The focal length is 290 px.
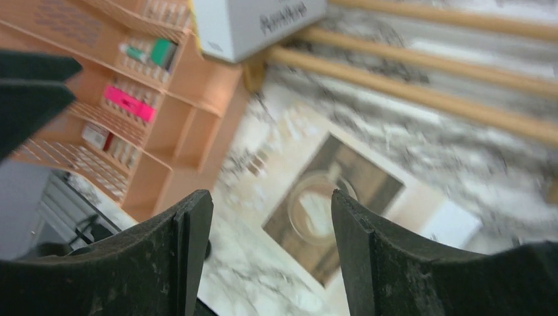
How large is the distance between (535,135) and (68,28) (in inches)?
24.21

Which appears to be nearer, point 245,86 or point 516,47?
point 516,47

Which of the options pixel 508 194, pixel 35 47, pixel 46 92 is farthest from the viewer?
pixel 35 47

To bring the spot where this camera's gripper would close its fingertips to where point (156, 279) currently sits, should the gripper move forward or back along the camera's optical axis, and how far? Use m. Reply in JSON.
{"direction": "back", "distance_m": 0.065}

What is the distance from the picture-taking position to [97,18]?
484mm

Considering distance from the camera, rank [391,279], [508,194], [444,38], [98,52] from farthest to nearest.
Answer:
[98,52]
[444,38]
[508,194]
[391,279]

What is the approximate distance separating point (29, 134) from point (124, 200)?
0.223 metres

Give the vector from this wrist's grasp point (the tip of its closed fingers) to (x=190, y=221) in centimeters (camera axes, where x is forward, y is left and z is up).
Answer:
(-3.6, 3.1, -0.6)

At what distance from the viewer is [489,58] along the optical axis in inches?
11.33

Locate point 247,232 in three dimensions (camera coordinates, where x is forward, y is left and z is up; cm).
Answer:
(38.4, 4.4, -9.8)

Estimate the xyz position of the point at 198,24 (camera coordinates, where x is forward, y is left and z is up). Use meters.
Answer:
(0.250, 0.073, 0.120)

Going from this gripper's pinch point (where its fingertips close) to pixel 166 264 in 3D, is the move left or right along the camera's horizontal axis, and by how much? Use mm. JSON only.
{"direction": "left", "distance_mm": 32}

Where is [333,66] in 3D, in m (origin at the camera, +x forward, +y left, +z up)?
(0.261, -0.049, 0.085)

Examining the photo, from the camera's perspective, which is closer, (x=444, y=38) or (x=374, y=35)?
(x=444, y=38)

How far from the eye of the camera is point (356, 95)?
34.2 centimetres

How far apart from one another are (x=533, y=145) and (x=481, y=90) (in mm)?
70

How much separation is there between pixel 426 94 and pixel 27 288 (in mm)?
250

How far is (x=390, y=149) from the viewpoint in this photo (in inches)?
12.55

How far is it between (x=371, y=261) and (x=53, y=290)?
0.075m

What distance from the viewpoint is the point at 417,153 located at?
30.7cm

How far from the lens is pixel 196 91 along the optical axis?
0.396 m

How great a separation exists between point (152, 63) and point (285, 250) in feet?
1.286

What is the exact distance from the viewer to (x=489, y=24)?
25.5 cm

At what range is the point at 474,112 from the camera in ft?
0.689

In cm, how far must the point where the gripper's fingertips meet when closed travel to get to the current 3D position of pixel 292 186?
17.1

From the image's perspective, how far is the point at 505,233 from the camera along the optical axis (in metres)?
0.266

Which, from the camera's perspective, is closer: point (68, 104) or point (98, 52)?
point (68, 104)
